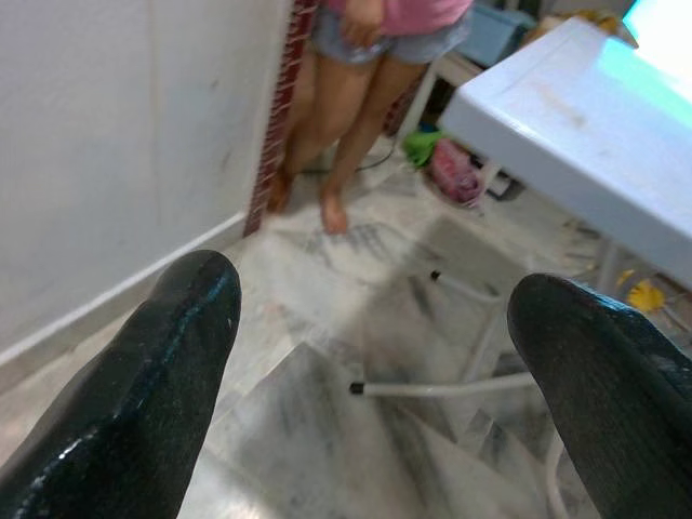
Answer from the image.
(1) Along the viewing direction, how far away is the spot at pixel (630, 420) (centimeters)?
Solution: Around 6.6 centimetres
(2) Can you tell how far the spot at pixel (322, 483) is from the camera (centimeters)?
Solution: Around 84.6 centimetres
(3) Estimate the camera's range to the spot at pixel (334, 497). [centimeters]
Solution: Around 83.8 centimetres
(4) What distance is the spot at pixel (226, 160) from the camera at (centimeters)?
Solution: Around 92.7 centimetres
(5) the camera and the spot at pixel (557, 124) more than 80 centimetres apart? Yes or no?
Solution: No
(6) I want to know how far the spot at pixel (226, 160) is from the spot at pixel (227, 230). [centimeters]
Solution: Around 21.1 centimetres
